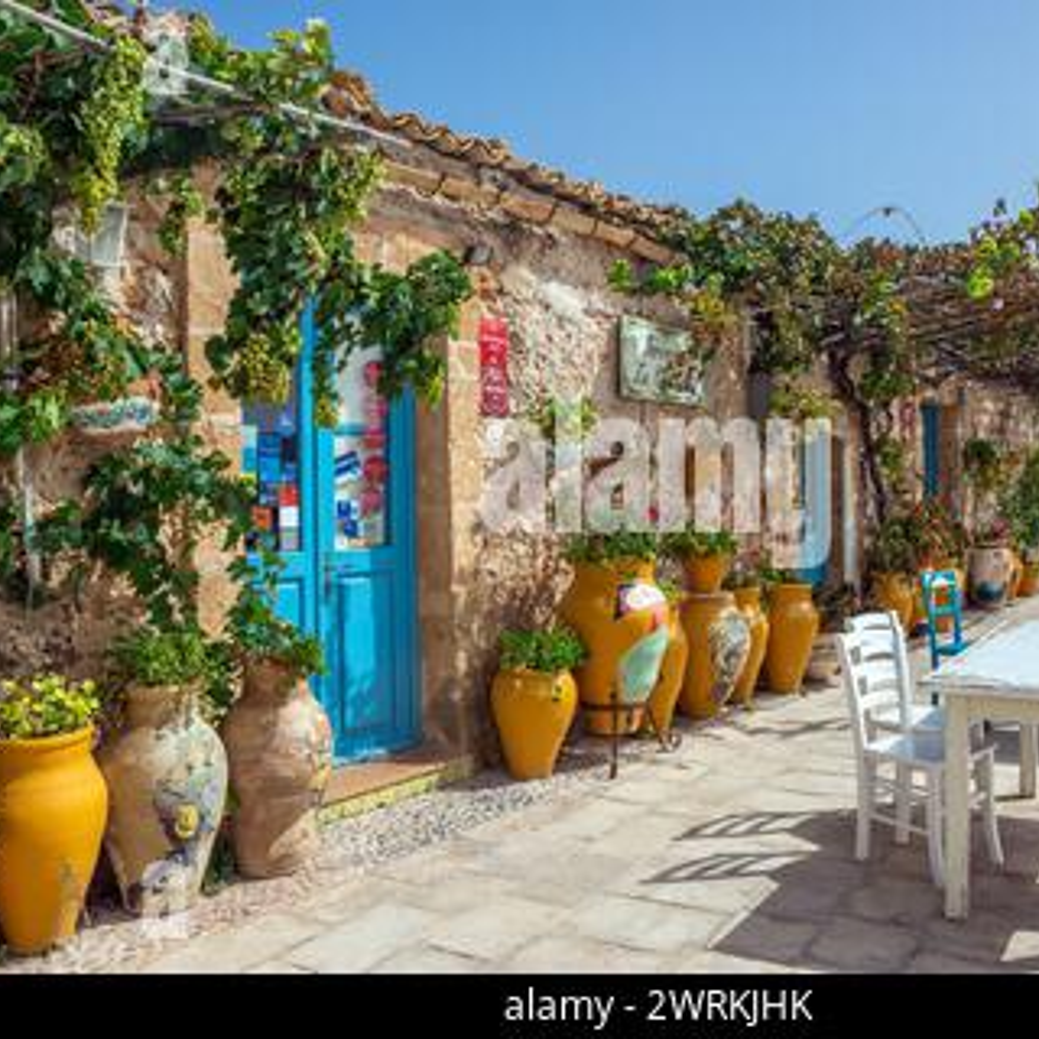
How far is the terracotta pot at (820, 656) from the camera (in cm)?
738.3
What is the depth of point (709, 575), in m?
6.137
